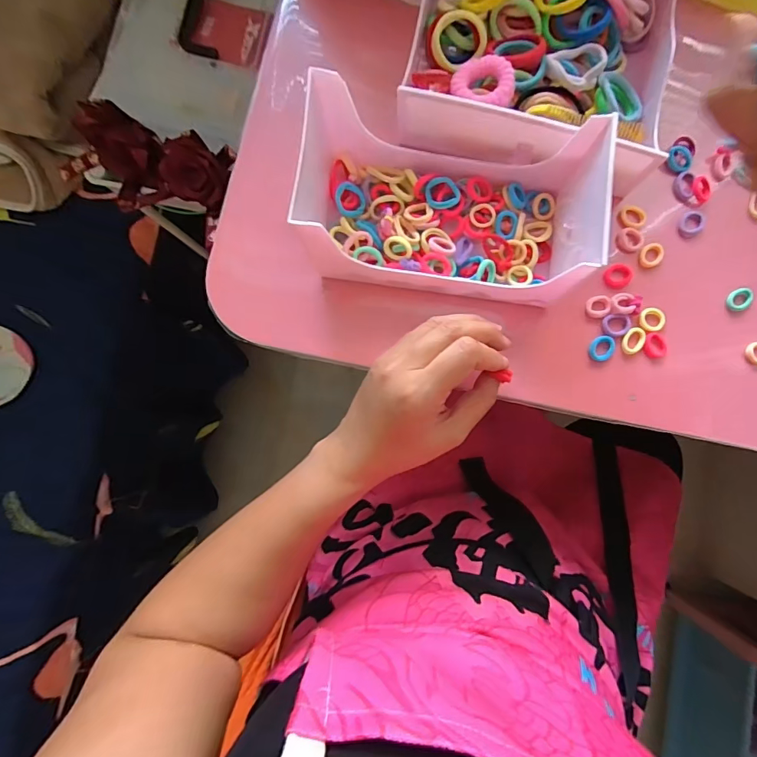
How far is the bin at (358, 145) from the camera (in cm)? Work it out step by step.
Edge pixels: (296, 168), (612, 211)
Actual span: about 21.1 cm
Span in pixels = sqrt((612 - 296)^2 + (211 - 168)^2) = 319 px
Focal length: about 430 px
Depth = focal length * actual span / span in pixels = 430 * 21.1 / 319 = 28.4 cm
